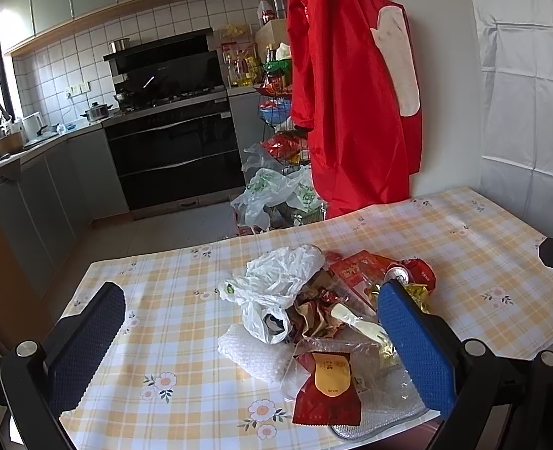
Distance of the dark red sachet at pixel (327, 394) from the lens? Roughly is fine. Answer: 34 cm
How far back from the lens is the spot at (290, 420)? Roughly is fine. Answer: 38 cm
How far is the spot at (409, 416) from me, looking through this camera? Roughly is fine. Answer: 34 cm
